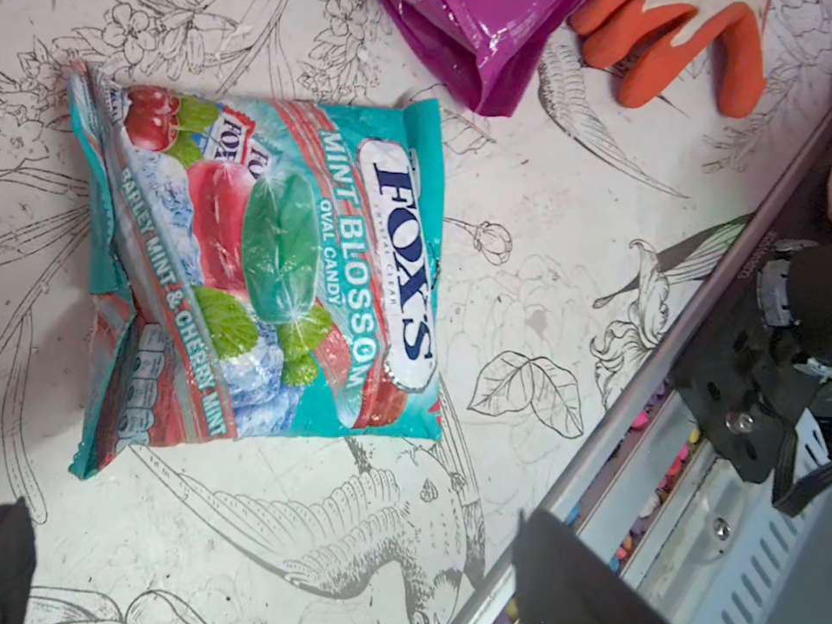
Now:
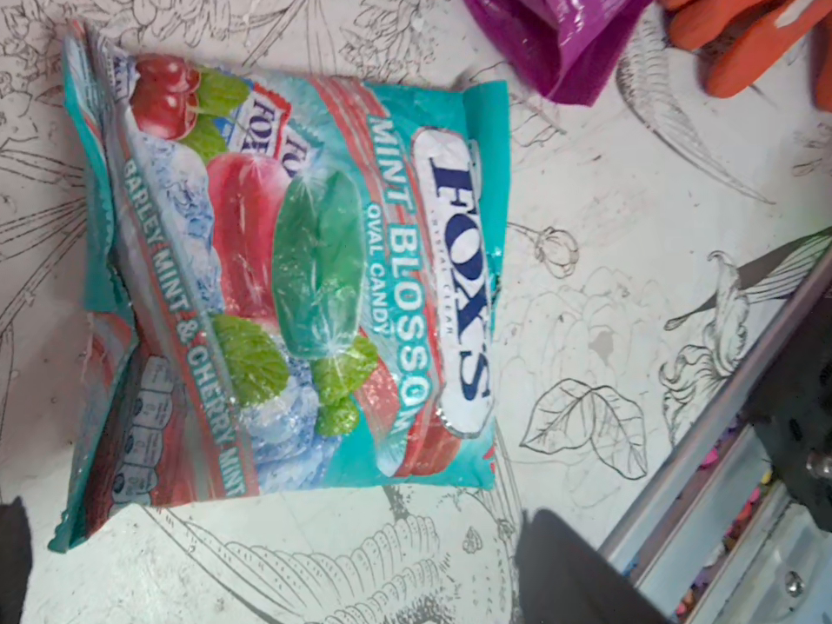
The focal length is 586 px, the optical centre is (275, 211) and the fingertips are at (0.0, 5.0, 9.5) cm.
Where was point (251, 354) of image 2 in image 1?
[226, 318]
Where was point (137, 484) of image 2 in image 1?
[138, 423]
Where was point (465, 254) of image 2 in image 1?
[406, 240]
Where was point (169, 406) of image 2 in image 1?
[162, 361]
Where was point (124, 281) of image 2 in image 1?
[123, 265]
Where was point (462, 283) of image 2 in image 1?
[403, 264]
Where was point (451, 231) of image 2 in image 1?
[393, 222]
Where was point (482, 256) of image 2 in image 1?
[421, 243]
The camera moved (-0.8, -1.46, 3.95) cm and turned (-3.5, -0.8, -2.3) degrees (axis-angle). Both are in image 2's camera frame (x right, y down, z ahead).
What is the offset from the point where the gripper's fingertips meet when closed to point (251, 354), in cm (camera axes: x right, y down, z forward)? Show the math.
Match in image 1: (226, 318)
Lens distortion: small
Corrected for the turn = (226, 318) rotated by (3.5, 0.8, 2.3) degrees = (231, 279)
Parallax in y = 279 - 354 = -75 px
Pixels from centre = 279 - 211 = 68 px
Depth = (focal length × move down - pixels from centre × move ahead) / parallax = (586 × (-1.46) - 68 × 3.95) / (-75) = (-855.56 - 268.6) / (-75) = -1124.16 / (-75) = 15.0 cm
Right of the camera ≈ -0.6 cm
Down from the camera ≈ 3.4 cm
Offset = (right, down, depth) - fingertips = (-0.6, 3.4, 15.0) - (0.0, 5.0, 9.5) = (-0.6, -1.6, 5.5) cm
Is that point where the fingertips would close? no
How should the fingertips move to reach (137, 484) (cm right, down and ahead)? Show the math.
Match in image 1: (138, 423)
Lens distortion: small
Corrected for the turn = (138, 423) rotated by (3.5, 0.8, 2.3) degrees = (142, 377)
Parallax in y = 377 - 484 = -107 px
Pixels from centre = 377 - 211 = 166 px
Depth = (focal length × move down - pixels from centre × move ahead) / parallax = (586 × (-1.46) - 166 × 3.95) / (-107) = (-855.56 - 655.7) / (-107) = -1511.26 / (-107) = 14.1 cm
Right of the camera ≈ -3.3 cm
Down from the camera ≈ 6.2 cm
Offset = (right, down, depth) - fingertips = (-3.3, 6.2, 14.1) - (0.0, 5.0, 9.5) = (-3.3, 1.2, 4.6) cm
Is that point where the fingertips would close? no
